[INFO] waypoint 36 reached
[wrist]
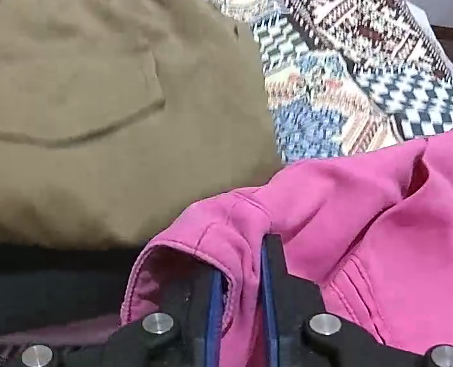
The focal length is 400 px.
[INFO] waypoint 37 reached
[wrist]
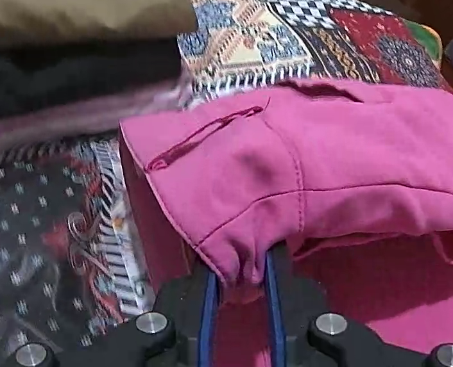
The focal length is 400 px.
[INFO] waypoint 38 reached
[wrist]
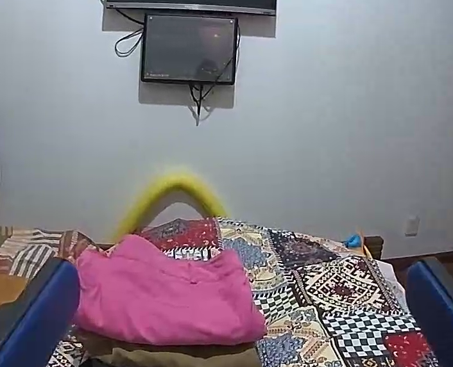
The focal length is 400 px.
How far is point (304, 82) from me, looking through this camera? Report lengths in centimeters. 173.8 cm.
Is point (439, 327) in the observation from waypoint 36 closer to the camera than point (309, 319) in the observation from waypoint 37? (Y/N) N.
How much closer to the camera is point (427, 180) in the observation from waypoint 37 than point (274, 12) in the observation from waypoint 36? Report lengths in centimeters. 35.4 cm.
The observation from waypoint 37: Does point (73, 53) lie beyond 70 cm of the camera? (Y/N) N.
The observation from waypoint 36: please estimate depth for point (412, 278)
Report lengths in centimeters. 13.3 cm.
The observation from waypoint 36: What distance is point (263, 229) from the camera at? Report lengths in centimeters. 12.0 cm.
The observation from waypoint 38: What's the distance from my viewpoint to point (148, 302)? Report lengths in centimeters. 50.4 cm.
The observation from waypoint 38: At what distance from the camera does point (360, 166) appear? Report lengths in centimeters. 188.4 cm.
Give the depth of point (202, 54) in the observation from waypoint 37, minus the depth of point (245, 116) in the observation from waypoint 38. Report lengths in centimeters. -135.2 cm.
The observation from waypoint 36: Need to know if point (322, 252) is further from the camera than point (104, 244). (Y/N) N.
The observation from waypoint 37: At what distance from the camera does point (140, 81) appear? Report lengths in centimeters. 33.8 cm.
